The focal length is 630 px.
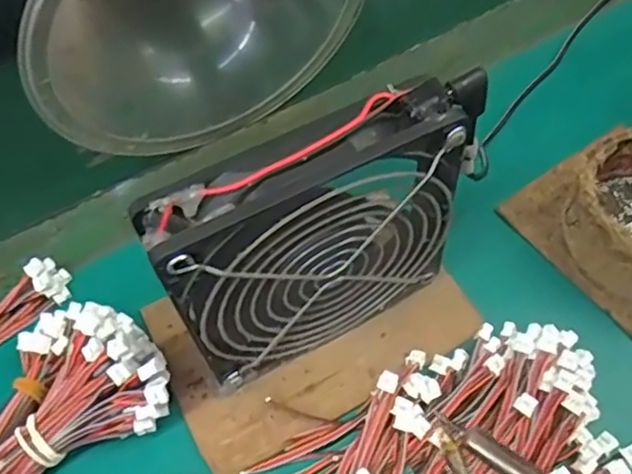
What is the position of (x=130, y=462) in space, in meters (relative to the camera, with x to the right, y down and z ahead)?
(-0.083, 0.100, 0.284)

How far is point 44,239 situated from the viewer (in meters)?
0.354

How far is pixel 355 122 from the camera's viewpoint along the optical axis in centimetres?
21.8

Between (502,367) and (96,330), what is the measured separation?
17.6 centimetres

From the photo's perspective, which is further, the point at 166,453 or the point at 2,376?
the point at 2,376

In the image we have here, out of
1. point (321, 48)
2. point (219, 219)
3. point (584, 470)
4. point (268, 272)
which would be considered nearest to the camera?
point (219, 219)

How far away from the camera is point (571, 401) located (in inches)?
10.15

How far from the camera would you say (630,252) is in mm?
281

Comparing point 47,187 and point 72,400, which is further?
point 47,187

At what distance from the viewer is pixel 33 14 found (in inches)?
9.81

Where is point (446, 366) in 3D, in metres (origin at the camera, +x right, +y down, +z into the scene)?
(0.059, 0.058, 0.284)

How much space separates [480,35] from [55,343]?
31.9cm

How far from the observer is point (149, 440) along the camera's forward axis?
0.289 metres

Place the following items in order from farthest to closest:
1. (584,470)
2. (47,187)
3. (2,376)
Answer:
(47,187) → (2,376) → (584,470)

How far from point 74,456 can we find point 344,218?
16.6 centimetres

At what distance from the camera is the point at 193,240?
0.204m

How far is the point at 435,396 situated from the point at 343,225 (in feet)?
0.300

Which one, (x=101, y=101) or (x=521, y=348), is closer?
(x=521, y=348)

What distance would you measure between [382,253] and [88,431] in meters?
0.148

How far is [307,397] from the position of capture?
29.3 centimetres

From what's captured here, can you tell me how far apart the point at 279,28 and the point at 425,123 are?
0.568 ft

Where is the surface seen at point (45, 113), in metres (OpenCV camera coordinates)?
(-0.125, -0.057, 0.296)

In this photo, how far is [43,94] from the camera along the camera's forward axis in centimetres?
28.5
